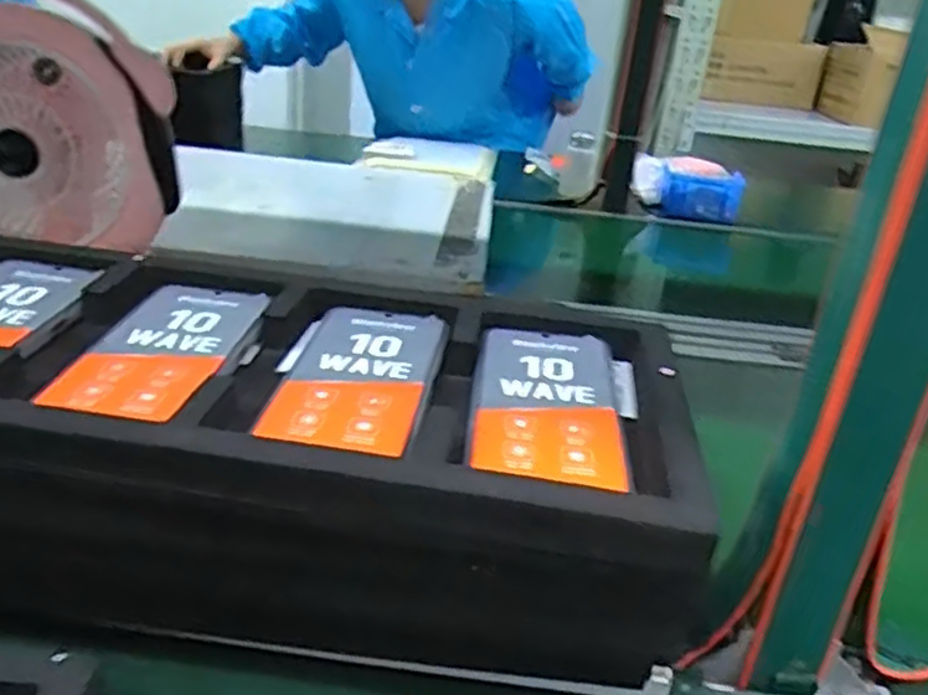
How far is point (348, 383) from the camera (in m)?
0.461
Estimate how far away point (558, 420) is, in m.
0.454
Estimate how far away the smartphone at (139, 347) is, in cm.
47.4
